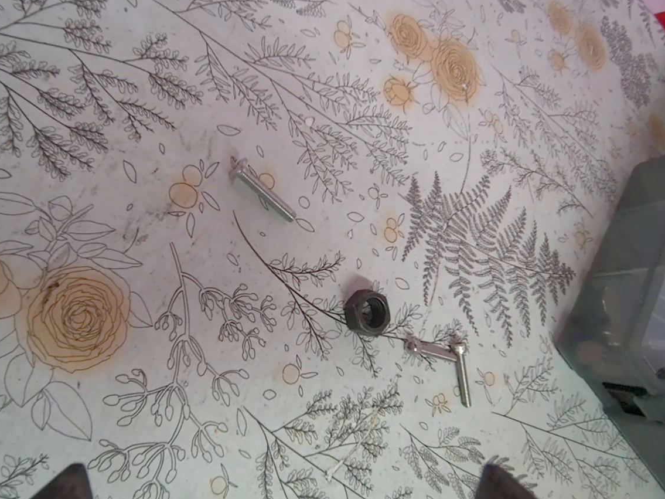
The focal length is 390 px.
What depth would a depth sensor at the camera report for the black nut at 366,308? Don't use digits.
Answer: two hundred seven millimetres
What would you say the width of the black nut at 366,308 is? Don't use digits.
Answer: twenty-four millimetres
